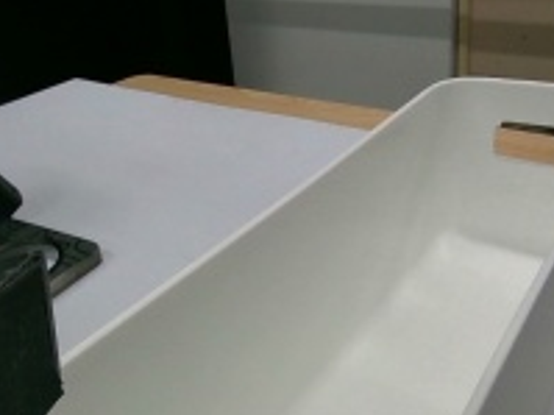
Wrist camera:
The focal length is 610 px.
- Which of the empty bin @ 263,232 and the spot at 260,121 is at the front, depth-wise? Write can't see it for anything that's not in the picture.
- The empty bin @ 263,232.
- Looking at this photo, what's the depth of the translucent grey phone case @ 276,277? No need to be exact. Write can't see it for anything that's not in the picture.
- can't see it
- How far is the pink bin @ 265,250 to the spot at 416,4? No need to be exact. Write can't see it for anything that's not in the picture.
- can't see it
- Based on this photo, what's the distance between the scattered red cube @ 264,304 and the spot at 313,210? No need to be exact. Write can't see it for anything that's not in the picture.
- can't see it
